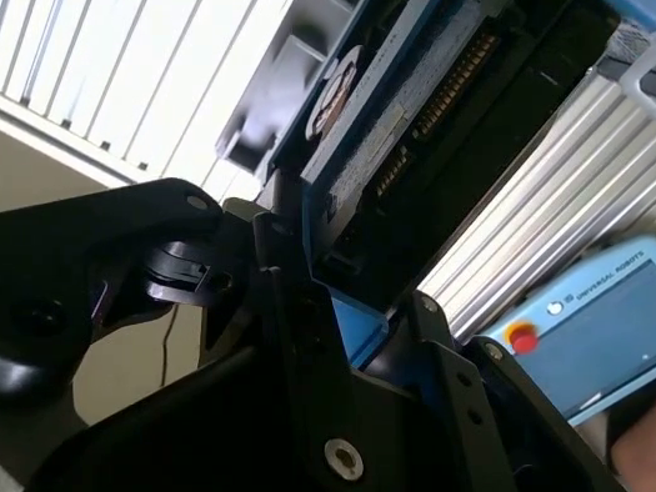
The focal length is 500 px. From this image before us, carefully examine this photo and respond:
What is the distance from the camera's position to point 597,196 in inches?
20.69

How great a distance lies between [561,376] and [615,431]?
0.332 metres

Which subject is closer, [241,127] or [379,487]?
[379,487]

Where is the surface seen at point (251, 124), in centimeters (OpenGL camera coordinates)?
(-7.2, 11.5, -46.6)

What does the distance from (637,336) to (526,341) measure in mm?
152

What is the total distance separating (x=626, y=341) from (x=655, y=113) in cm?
35.0

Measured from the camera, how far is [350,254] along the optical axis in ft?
0.408

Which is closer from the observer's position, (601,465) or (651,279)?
(601,465)

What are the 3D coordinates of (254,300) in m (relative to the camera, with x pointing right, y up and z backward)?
(-0.015, -0.011, -0.097)

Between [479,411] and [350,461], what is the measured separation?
0.033 meters

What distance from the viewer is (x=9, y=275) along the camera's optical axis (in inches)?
2.77

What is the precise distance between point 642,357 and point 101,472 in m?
0.696

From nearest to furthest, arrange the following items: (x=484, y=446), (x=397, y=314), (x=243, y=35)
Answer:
(x=484, y=446), (x=397, y=314), (x=243, y=35)

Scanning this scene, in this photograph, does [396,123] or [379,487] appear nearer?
[379,487]

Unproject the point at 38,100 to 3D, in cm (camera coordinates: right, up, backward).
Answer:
(-27.6, 13.9, -45.6)

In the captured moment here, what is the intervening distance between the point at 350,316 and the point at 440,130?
0.049 m

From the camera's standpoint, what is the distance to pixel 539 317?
1.830 feet

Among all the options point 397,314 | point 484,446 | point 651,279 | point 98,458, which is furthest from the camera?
point 651,279

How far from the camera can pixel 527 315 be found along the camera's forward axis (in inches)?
21.94

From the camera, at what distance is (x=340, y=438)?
7.0cm

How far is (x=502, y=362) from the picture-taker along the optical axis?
11.9 centimetres

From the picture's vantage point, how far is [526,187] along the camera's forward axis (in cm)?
51.8

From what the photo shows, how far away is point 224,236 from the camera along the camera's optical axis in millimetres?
111
